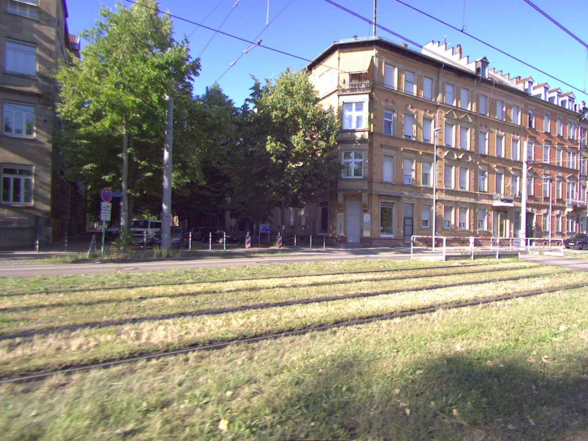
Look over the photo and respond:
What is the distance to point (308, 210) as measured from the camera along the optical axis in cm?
3334

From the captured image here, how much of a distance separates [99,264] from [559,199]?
1920 inches

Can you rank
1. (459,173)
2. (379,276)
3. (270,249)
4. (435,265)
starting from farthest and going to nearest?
(459,173)
(270,249)
(435,265)
(379,276)

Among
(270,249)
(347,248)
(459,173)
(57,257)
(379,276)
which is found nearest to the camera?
(379,276)

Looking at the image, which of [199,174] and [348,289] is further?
[199,174]

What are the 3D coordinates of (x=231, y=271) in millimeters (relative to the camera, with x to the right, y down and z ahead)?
(-1738, 1384, 10332)

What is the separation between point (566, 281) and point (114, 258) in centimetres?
1639

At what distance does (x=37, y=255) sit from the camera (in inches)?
652

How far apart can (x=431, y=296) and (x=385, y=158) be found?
79.9 ft

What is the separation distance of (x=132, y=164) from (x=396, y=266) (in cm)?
1725

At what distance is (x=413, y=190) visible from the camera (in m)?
30.9

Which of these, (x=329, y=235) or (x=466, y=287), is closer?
(x=466, y=287)

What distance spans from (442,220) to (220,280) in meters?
29.1

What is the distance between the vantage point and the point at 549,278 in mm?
9517

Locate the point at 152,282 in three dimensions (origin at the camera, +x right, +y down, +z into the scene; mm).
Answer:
(-3227, 1354, 8493)

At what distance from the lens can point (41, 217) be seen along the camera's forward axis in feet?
83.3

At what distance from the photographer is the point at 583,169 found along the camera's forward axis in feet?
147

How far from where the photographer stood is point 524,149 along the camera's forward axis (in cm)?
3879

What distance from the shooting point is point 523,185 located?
3260 centimetres

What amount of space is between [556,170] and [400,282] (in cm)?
4501

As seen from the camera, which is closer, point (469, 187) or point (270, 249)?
point (270, 249)

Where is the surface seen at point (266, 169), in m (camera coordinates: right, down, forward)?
(-1.76, -3.24, 24.14)

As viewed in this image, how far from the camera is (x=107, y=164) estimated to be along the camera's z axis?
77.9ft
